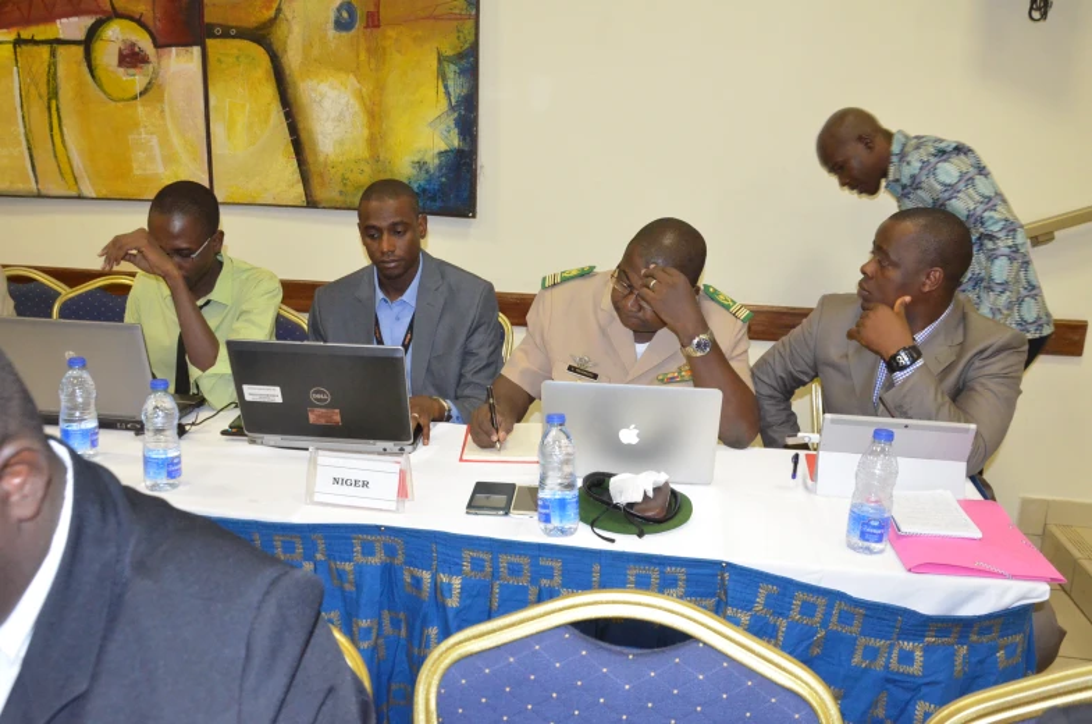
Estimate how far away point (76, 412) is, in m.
2.193
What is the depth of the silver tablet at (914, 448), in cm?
197.2
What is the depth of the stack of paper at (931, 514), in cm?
187.0
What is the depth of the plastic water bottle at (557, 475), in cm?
185.1
